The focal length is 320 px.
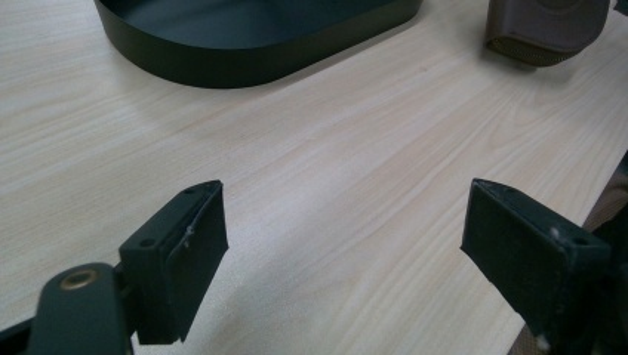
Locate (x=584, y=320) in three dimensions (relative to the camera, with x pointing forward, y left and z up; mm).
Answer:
(64, -54, -28)

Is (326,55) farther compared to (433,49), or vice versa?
(433,49)

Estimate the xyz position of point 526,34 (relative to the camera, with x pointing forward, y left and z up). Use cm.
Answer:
(26.1, -17.4, 11.7)

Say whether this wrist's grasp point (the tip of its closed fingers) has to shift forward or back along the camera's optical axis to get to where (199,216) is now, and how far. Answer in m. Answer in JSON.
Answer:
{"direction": "back", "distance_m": 0.033}

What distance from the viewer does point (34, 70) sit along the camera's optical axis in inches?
7.10

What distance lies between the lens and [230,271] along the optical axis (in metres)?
0.14

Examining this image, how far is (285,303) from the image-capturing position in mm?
141

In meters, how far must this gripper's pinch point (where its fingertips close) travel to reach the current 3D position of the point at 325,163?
0.07

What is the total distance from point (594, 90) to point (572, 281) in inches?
12.81

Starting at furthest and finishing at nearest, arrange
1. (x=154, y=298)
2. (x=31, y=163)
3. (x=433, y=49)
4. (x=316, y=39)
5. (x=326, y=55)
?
(x=433, y=49)
(x=326, y=55)
(x=316, y=39)
(x=31, y=163)
(x=154, y=298)

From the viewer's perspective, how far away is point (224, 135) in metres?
0.18

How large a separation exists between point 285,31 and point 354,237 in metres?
0.17

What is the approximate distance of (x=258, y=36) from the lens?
0.24 meters

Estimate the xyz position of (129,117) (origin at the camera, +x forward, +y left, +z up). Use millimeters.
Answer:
(176, 102, 33)

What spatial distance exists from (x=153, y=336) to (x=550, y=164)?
0.26 meters

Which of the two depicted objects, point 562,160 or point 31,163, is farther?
point 562,160

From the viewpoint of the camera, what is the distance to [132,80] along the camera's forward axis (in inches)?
7.48

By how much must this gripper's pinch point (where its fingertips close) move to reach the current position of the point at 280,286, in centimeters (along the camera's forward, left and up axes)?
(3.1, 2.5, -4.2)

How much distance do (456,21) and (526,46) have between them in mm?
73

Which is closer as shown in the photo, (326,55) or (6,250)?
(6,250)

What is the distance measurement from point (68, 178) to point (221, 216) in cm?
10.5

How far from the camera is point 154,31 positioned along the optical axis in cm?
21.5

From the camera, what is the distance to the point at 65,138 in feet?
0.53

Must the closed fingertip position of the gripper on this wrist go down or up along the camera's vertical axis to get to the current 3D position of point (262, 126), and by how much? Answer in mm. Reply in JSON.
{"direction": "up", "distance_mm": 38}

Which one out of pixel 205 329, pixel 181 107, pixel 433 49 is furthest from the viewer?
pixel 433 49

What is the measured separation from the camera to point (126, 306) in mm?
63
